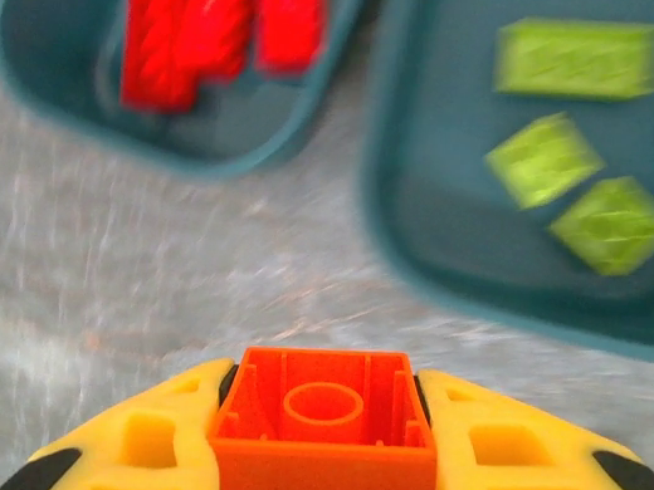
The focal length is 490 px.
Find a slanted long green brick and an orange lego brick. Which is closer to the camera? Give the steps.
Slanted long green brick: pixel (604, 60), depth ≈ 23.2 cm
Orange lego brick: pixel (320, 434), depth ≈ 7.6 cm
Comparison: 7.6 < 23.2
Closer: orange lego brick
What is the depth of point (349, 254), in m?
0.259
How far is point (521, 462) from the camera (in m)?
0.070
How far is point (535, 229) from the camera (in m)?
0.241
